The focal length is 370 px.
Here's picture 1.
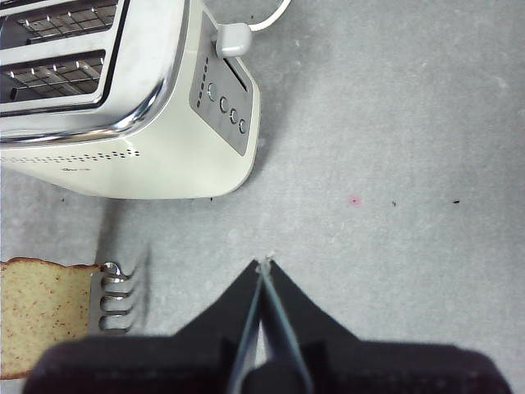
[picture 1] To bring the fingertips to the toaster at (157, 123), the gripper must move 8cm left, 3cm up and 14cm forward.
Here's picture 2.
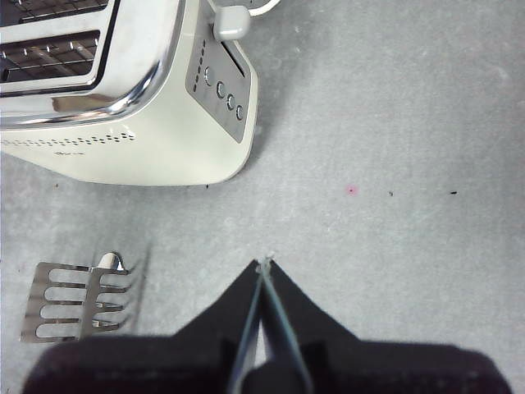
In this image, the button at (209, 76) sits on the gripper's left.
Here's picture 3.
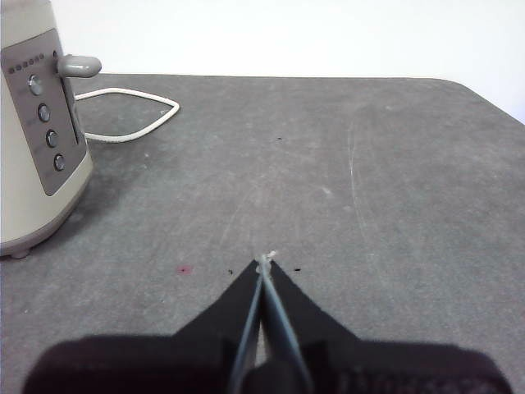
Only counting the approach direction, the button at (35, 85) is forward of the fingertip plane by 16cm.
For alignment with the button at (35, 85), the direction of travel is left.
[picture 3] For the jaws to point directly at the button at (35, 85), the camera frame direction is up.
